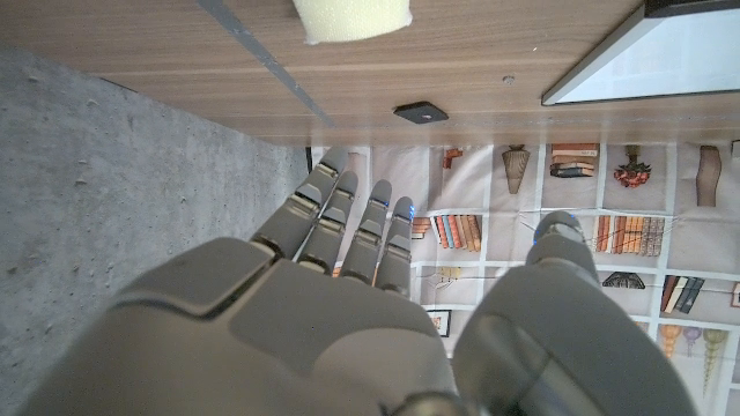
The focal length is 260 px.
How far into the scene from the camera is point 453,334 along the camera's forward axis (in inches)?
34.50

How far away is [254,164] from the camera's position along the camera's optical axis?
673mm

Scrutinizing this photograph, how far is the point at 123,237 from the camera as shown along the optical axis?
0.344 m

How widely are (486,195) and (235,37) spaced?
752mm

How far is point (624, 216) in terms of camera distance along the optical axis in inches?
30.35

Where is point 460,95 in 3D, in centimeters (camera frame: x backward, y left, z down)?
(-36.7, -12.3, -16.1)

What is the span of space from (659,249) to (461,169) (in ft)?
2.052

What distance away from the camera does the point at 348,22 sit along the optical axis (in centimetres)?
17.5

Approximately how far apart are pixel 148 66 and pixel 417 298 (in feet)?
2.698

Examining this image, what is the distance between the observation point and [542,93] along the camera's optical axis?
36.2 centimetres

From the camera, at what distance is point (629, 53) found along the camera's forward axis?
246 mm

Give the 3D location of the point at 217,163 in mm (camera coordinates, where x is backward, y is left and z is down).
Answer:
(-530, 324, -102)

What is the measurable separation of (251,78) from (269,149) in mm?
480

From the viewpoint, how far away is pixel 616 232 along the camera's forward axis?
77.8 centimetres

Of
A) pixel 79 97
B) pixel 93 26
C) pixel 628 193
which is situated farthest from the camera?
pixel 628 193

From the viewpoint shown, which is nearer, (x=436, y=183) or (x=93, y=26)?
(x=93, y=26)

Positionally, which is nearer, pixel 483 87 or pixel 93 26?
pixel 93 26

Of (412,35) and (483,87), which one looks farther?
(483,87)

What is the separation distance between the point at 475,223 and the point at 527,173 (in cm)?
20.6

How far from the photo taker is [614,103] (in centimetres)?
40.5

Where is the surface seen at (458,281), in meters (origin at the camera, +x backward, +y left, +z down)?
(-0.848, -0.276, 0.197)

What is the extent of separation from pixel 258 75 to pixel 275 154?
0.524 m

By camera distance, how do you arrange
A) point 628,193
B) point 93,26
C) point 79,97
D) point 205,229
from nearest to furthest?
point 93,26
point 79,97
point 205,229
point 628,193
